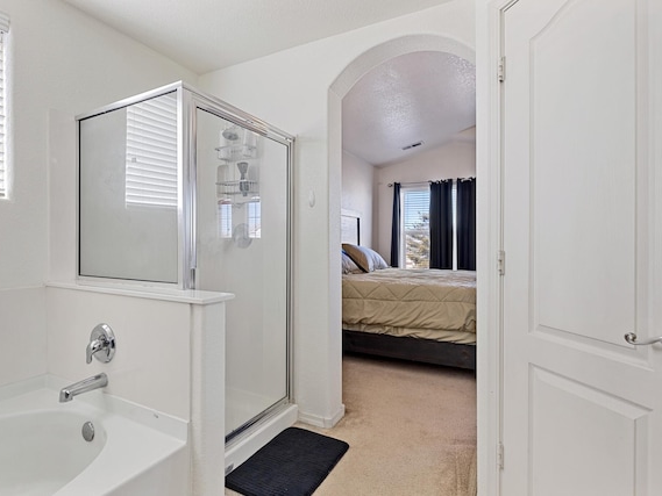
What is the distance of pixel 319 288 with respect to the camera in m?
2.27

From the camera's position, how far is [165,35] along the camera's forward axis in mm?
2179

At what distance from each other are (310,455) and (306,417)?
39cm

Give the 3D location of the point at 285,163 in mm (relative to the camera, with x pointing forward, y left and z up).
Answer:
(2315, 298, 557)

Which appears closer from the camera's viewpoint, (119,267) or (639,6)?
(639,6)

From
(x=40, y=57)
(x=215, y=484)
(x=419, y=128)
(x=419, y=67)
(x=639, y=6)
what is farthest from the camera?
(x=419, y=128)

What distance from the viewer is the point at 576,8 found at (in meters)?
1.12

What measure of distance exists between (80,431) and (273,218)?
141 cm

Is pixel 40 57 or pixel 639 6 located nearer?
pixel 639 6

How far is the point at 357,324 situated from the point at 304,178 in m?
1.71

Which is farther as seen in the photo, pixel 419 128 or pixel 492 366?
pixel 419 128

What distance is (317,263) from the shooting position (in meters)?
2.28

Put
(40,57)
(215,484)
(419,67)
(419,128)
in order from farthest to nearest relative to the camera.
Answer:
1. (419,128)
2. (419,67)
3. (40,57)
4. (215,484)

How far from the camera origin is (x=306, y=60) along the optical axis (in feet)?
7.57

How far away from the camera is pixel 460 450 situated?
6.56ft

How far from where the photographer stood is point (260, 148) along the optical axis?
215 centimetres

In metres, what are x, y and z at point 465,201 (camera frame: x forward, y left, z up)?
(6.02, -2.28, 0.79)

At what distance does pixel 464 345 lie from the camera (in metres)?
3.04

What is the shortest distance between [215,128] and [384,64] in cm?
201

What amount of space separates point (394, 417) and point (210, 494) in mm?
1358

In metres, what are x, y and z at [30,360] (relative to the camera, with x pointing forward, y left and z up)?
(1.76, 1.50, -0.56)

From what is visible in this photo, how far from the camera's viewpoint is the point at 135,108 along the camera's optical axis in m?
1.81

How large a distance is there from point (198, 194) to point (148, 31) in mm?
1224
